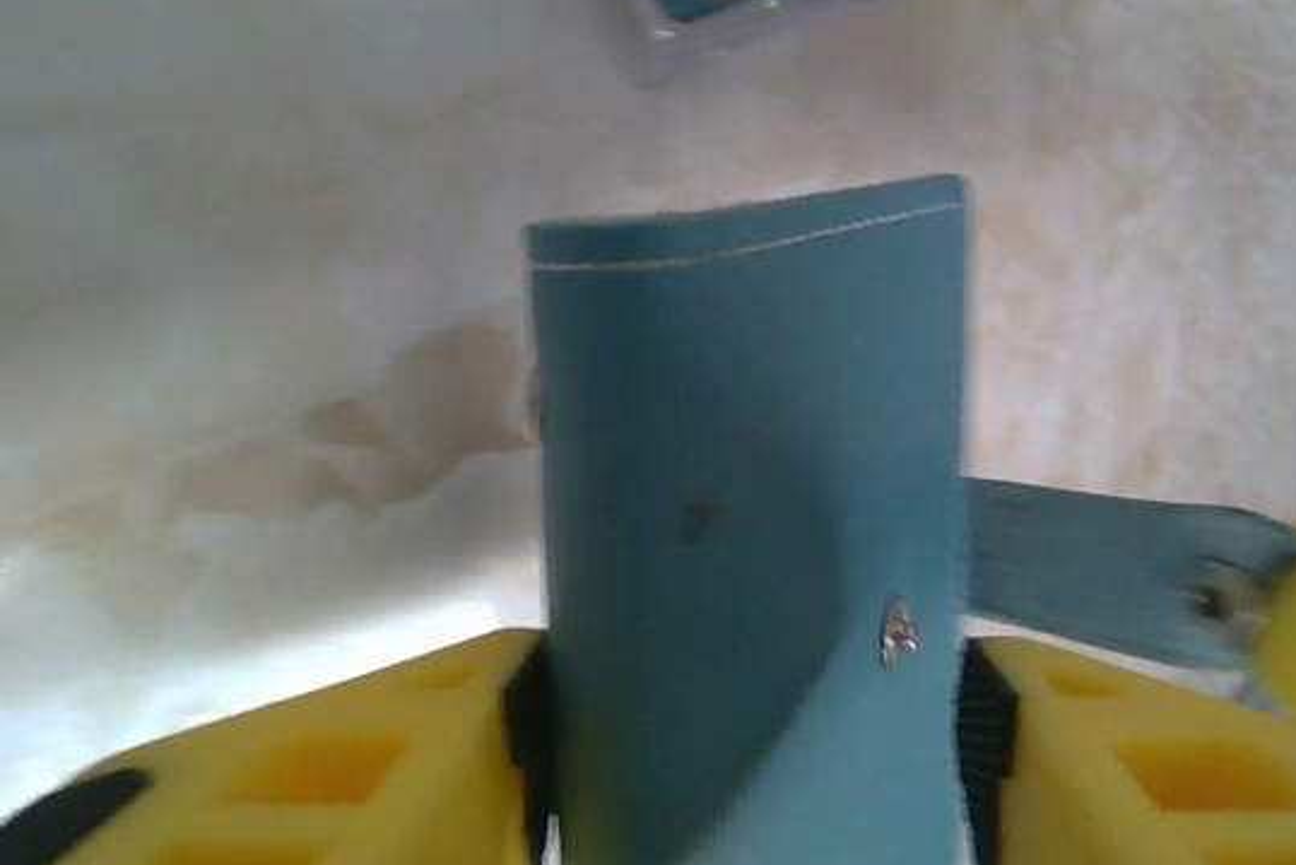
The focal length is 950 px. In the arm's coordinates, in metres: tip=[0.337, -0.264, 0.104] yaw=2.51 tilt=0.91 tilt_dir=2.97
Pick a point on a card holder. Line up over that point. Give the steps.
Card holder: pixel (723, 422)
Spot straight below the gripper: (763, 679)
Error right in the picture ≈ -0.009 m
Error up in the picture ≈ 0.027 m
Picture right, in the arm's axes = (cos(yaw), sin(yaw)) = (cos(2.51), sin(2.51)) = (-0.807, 0.590)
Picture up, in the arm's axes = (-sin(yaw), cos(yaw)) = (-0.590, -0.807)
Move = error right * picture right + error up * picture up = -0.009 * (-0.807, 0.590) + 0.027 * (-0.590, -0.807) = (-0.009, -0.027) m
Goal = tip + move = (0.337, -0.264) + (-0.009, -0.027) = (0.328, -0.291) m
Length of the move = sqrt((-0.009)^2 + (-0.027)^2) = 0.028 m
Lined up already (within 0.02 m)? 0.028 >= 0.02, so no
